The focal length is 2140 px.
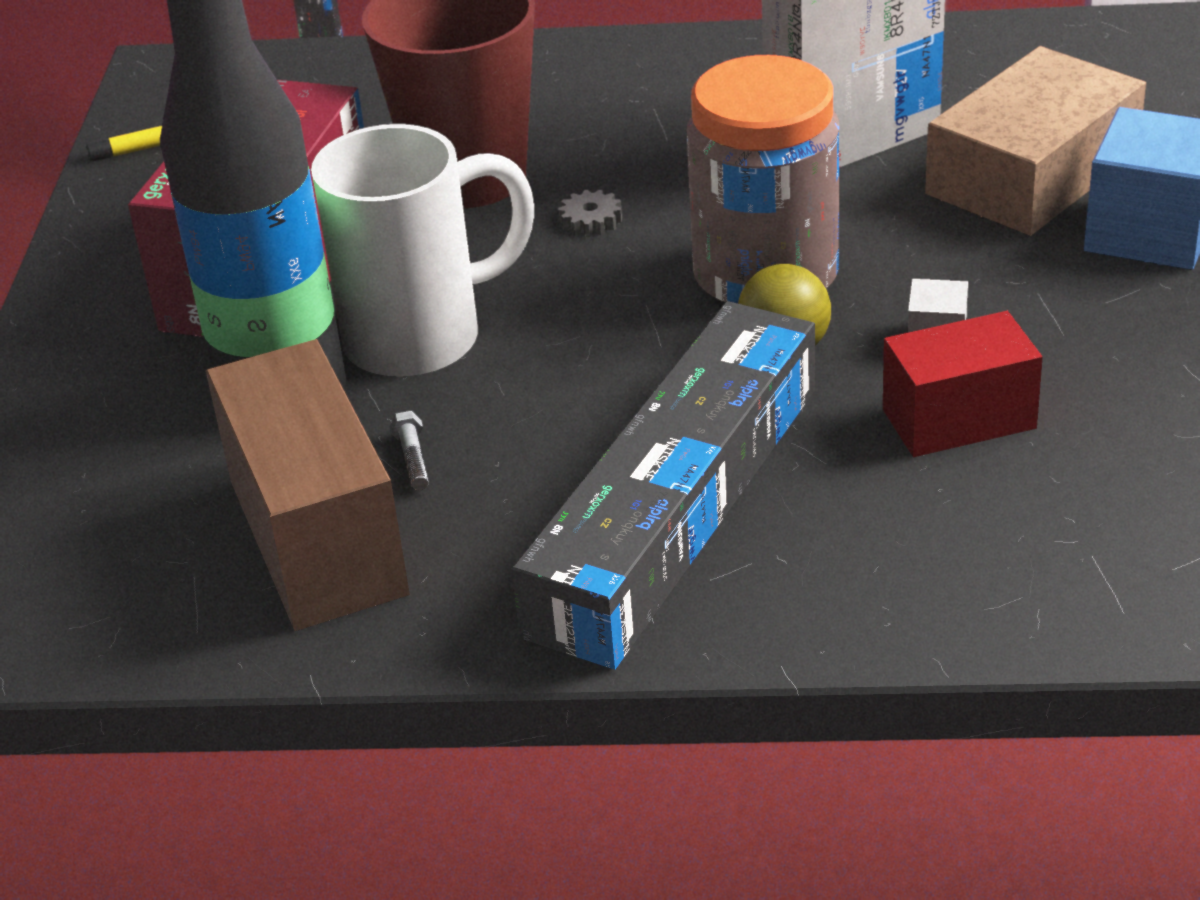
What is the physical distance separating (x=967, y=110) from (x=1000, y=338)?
0.188 m

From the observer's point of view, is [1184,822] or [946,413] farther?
[1184,822]

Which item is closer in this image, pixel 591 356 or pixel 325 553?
pixel 325 553

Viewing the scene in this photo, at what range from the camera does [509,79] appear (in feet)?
3.483

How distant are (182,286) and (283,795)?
1.011 metres

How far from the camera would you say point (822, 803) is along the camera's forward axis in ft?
6.208

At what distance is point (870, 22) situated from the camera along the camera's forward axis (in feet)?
3.506

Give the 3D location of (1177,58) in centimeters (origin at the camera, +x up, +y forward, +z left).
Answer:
(21.5, 117.6, -31.7)

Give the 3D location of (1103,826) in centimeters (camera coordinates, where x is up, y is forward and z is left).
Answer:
(-32.6, 185.1, -43.6)

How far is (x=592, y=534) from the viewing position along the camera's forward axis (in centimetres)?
84.2

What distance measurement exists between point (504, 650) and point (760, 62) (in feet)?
1.039

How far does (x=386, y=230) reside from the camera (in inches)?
37.24

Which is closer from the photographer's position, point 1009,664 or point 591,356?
point 1009,664

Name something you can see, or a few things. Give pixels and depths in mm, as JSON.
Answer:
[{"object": "box", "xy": [664, 485], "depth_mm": 863}, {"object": "block", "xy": [961, 383], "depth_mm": 908}]

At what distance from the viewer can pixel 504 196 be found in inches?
43.68

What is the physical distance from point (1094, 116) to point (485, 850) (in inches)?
40.53

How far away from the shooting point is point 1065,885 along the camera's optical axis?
180.4 cm

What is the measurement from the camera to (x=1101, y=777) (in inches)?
74.57
